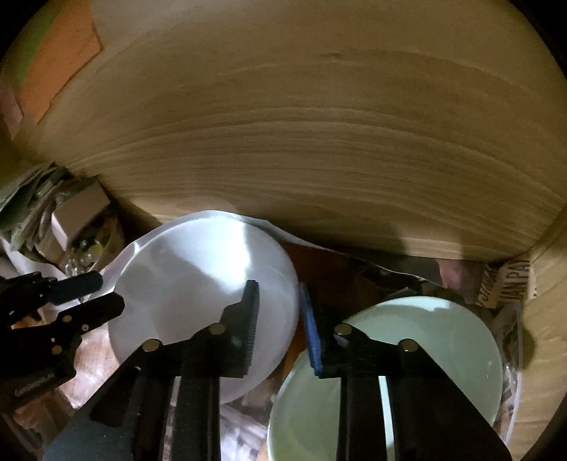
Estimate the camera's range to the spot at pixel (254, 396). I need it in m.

about 0.126 m

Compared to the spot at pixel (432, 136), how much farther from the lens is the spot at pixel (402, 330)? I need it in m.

about 0.031 m

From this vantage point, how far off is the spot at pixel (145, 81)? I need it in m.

about 0.096 m

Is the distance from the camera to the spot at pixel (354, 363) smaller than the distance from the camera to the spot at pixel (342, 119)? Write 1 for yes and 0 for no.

1

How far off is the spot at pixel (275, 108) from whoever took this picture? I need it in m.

about 0.106 m

